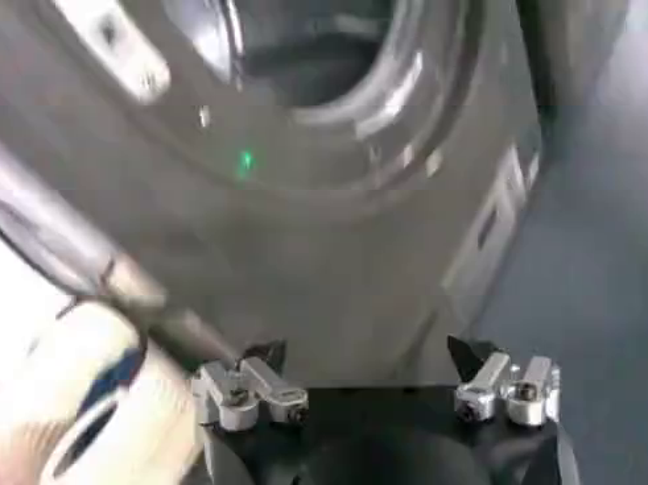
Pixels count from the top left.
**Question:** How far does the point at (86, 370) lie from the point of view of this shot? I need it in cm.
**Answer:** approx. 72.5 centimetres

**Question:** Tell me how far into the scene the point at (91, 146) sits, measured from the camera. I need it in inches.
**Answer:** approx. 11.2 inches

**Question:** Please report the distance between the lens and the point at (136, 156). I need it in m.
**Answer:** approx. 0.305 metres

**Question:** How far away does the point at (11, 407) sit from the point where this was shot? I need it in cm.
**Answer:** approx. 67.5 centimetres

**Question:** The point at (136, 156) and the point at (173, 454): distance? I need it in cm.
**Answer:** approx. 44.8 centimetres

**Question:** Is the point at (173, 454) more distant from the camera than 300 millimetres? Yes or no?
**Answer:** yes

